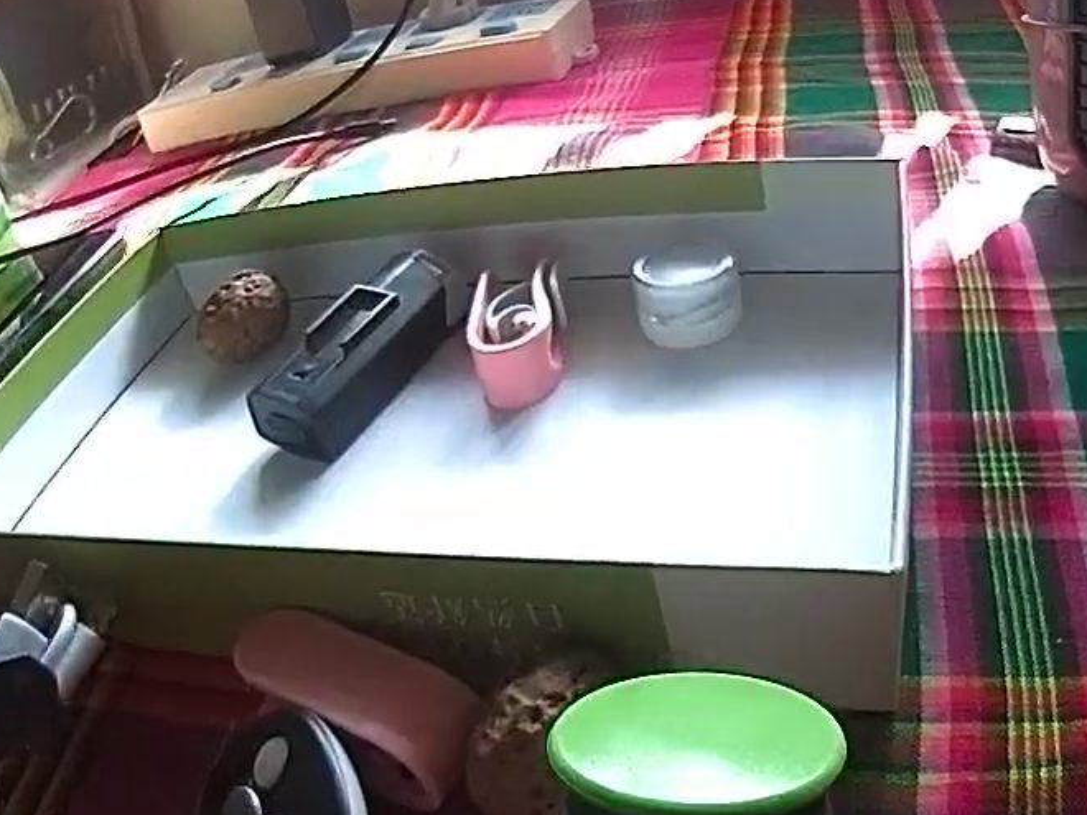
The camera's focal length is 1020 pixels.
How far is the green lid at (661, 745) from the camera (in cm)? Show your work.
Actual size: about 3.2 cm
Endpoints: (549, 745), (844, 745)
Size in pixels = 844 - 549 = 295 px
Distance = focal length * actual size / size in pixels = 1020 * 3.2 / 295 = 11.1 cm
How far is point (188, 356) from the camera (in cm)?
29.7
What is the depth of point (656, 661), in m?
0.168
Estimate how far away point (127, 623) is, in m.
0.200
